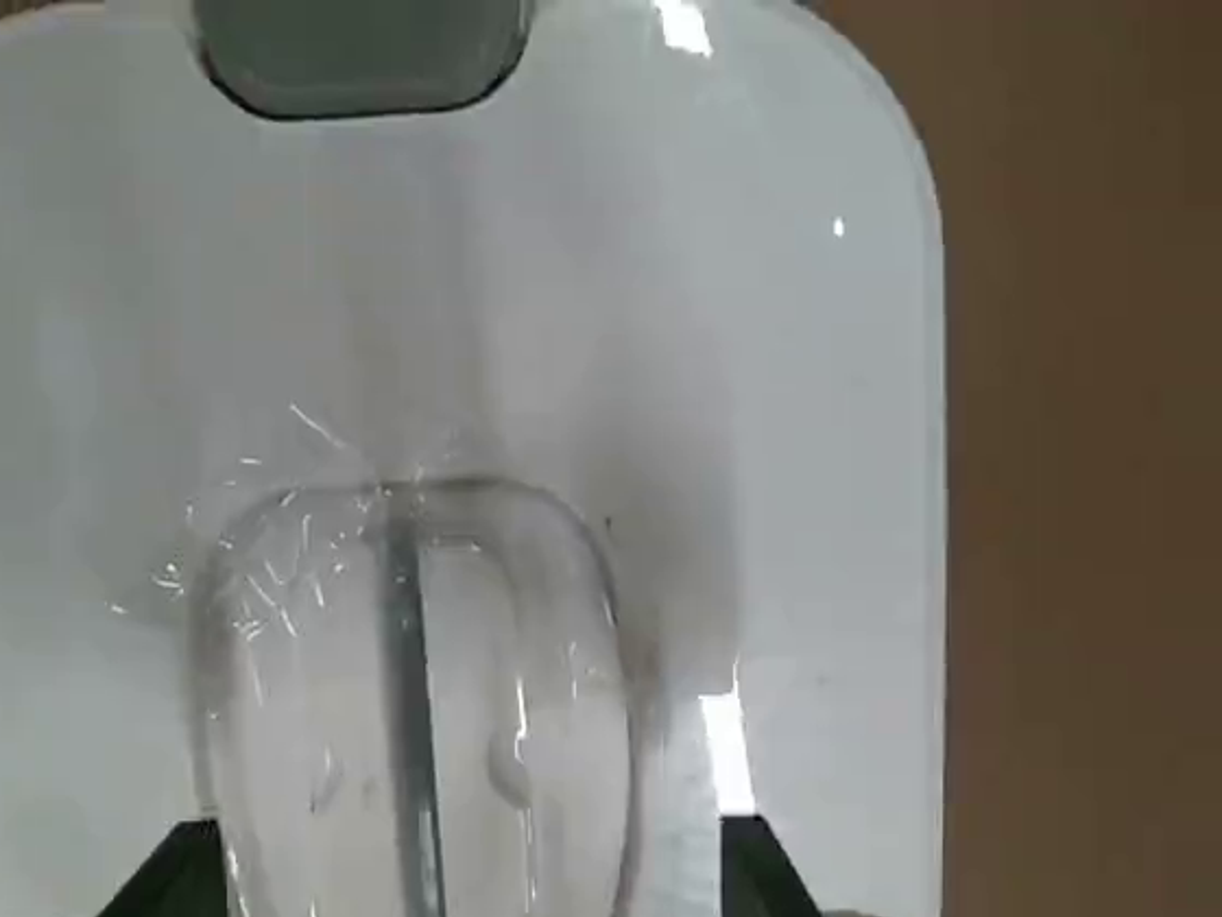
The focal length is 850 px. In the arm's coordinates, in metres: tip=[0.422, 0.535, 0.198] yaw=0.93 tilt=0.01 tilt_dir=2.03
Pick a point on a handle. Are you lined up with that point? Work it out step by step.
Handle: at (409, 754)
Going straight down, the gripper lands at: (486, 774)
Error right in the picture: about -0.016 m
Error up in the picture: about 0.004 m
Picture right, in the arm's axes = (cos(yaw), sin(yaw)) = (cos(0.93), sin(0.93)) = (0.598, 0.802)
Picture up, in the arm's axes = (-sin(yaw), cos(yaw)) = (-0.802, 0.598)
Move = error right * picture right + error up * picture up = -0.016 * (0.598, 0.802) + 0.004 * (-0.802, 0.598) = (-0.013, -0.010) m
Goal = tip + move = (0.422, 0.535) + (-0.013, -0.010) = (0.409, 0.525) m
Length of the move = sqrt((-0.013)^2 + (-0.010)^2) = 0.016 m
Lined up (within 0.02 m)? 0.016 < 0.02, so yes
